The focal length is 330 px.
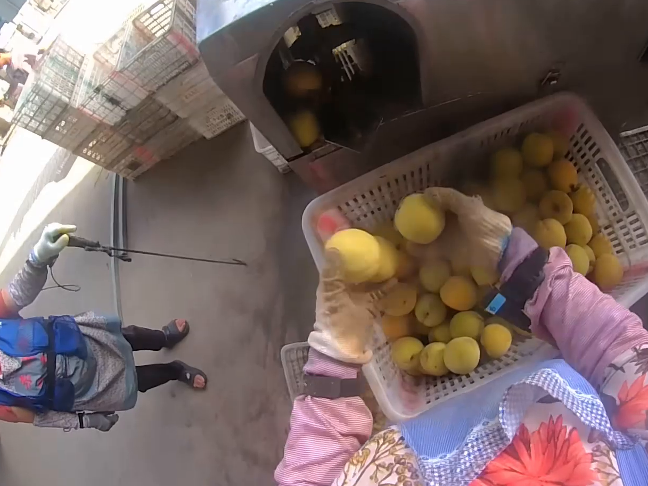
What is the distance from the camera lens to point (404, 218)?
1.247 ft

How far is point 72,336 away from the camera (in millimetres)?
869

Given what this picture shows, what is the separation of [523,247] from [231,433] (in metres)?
1.718

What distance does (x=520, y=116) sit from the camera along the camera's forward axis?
43.4 centimetres

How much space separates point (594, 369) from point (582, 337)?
38mm

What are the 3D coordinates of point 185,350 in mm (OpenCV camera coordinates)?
(-810, 602, 1704)

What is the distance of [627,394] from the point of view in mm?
156

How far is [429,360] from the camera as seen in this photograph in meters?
0.486

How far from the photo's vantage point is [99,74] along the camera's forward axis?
144.8 centimetres

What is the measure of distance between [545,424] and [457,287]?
36.1 cm

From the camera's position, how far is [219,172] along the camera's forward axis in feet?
6.207

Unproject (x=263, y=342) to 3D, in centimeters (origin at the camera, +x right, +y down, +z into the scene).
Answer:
(-30.2, 47.8, 153.1)

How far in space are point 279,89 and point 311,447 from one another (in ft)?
1.427

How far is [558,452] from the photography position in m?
0.140

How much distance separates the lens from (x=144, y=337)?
4.383ft

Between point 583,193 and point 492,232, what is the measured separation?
0.302 meters

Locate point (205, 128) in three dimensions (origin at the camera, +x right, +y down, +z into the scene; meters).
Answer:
(-0.717, -0.688, 1.792)

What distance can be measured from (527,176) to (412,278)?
11.13 inches
